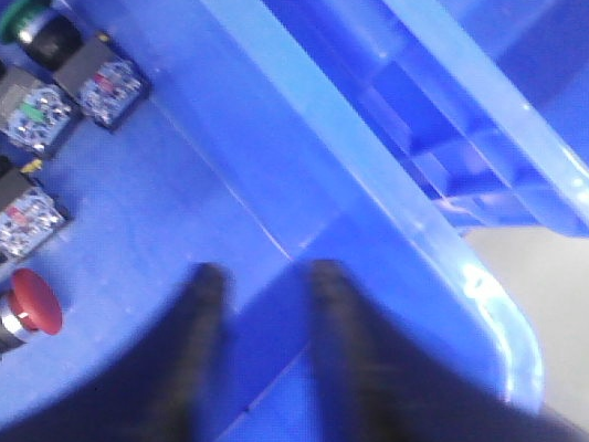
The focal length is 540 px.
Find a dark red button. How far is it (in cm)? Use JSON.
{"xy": [33, 302], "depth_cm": 26.9}
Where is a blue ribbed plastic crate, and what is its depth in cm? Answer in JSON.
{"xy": [435, 92], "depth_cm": 21.2}
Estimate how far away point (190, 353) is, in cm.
8.4
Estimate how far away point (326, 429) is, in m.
0.092
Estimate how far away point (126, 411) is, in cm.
6.7
